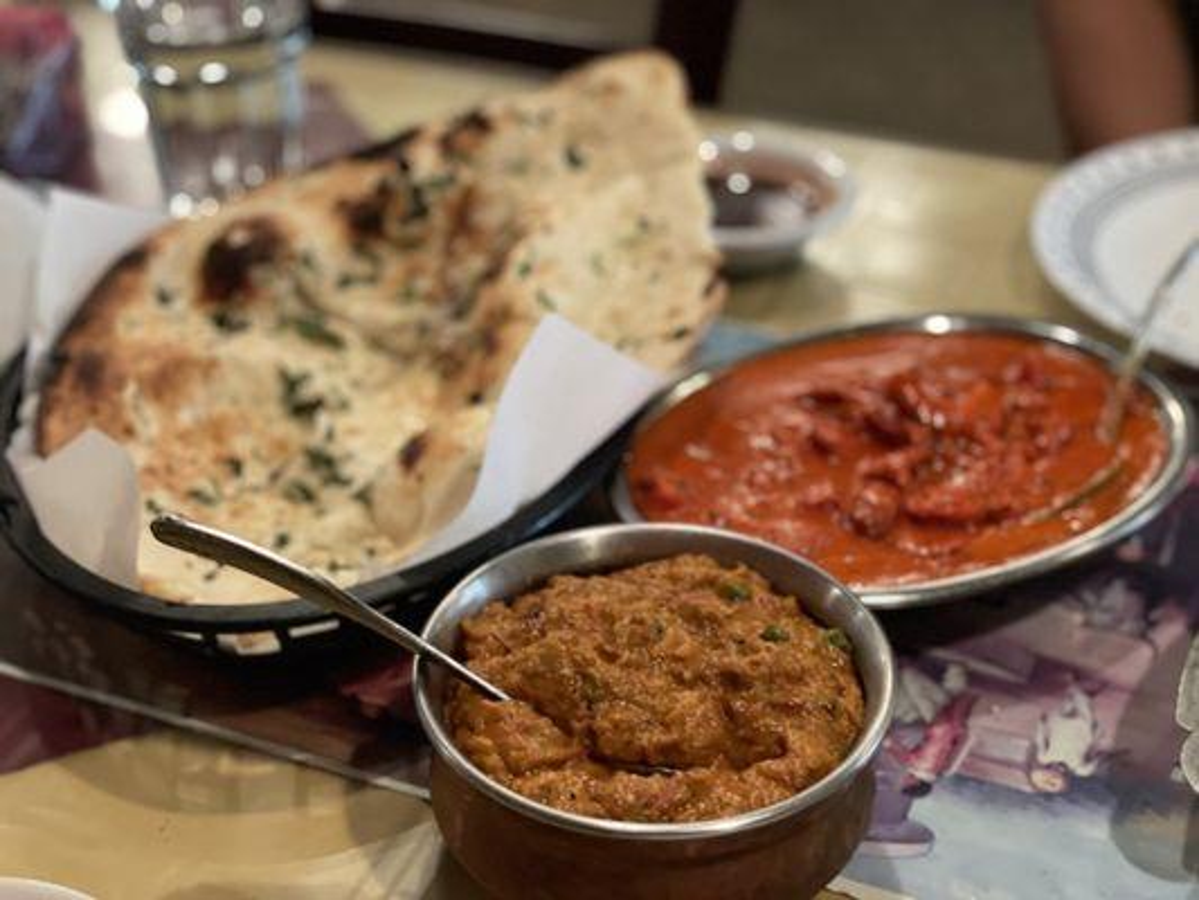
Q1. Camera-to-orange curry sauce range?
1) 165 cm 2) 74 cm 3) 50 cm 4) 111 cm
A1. 2

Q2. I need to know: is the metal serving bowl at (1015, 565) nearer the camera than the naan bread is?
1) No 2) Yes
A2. 2

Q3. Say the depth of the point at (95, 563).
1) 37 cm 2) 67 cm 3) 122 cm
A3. 2

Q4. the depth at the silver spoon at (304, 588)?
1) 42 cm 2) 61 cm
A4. 2

